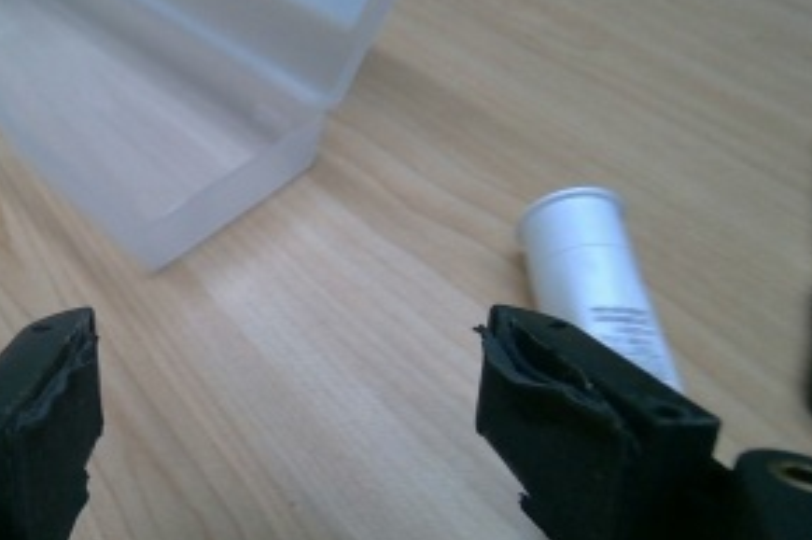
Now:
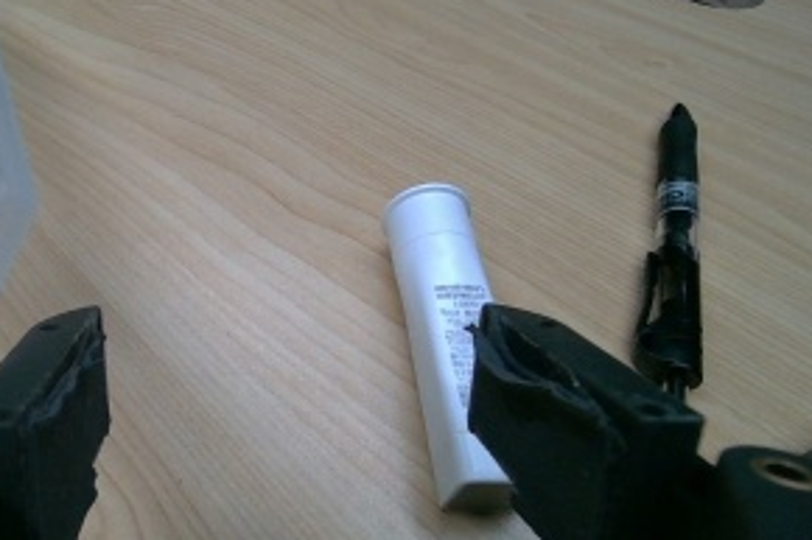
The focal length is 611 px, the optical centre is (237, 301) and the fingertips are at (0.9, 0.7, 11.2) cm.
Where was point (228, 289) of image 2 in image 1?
[341, 289]
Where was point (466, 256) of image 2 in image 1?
[626, 273]
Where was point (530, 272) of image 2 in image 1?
[681, 294]
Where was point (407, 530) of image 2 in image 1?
out of view
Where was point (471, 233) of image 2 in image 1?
[630, 247]
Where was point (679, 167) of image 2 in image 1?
out of view
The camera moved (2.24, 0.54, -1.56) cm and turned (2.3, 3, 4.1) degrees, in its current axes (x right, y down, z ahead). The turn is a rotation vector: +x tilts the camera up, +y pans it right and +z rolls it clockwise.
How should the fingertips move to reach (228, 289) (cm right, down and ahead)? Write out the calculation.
Same point in image 1: (341, 289)
Lens distortion: small
Corrected for the turn = (341, 289) rotated by (-2.3, -3, -4.1) degrees = (308, 307)
Shift in x = 308 − 228 = 80 px
Pixels from centre = 308 − 237 = 71 px
Depth = (focal length × move right − pixels from centre × move ahead) / shift = (611 × 2.24 − 71 × (-1.56)) / 80 = (1368.64 − (-110.76)) / 80 = 1479.4 / 80 = 18.5 cm
Right of the camera = (x − centre x) × depth / focal length = (228 − 237) × 18.5 / 611 = -0.3 cm
Down from the camera = (y − centre y) × depth / focal length = (289 − 301) × 18.5 / 611 = -0.4 cm
From the fingertips = (right, down, depth) − fingertips = (-0.3, -0.4, 18.5) − (0.9, 0.7, 11.2) = (-1.2, -1.1, 7.3) cm
Is that point where the fingertips would close? no
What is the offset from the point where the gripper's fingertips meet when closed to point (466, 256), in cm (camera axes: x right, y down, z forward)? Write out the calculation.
Same point in image 1: (626, 273)
Lens distortion: small
Corrected for the turn = (626, 273) rotated by (-2.3, -3, -4.1) degrees = (580, 272)
Shift in x = 580 − 466 = 114 px
Pixels from centre = 580 − 237 = 343 px
Depth = (focal length × move right − pixels from centre × move ahead) / shift = (611 × 2.24 − 343 × (-1.56)) / 114 = (1368.64 − (-535.08)) / 114 = 1903.72 / 114 = 16.7 cm
Right of the camera = (x − centre x) × depth / focal length = (466 − 237) × 16.7 / 611 = 6.3 cm
Down from the camera = (y − centre y) × depth / focal length = (256 − 301) × 16.7 / 611 = -1.2 cm
From the fingertips = (right, down, depth) − fingertips = (6.3, -1.2, 16.7) − (0.9, 0.7, 11.2) = (5.4, -1.9, 5.5) cm
Is that point where the fingertips would close? no
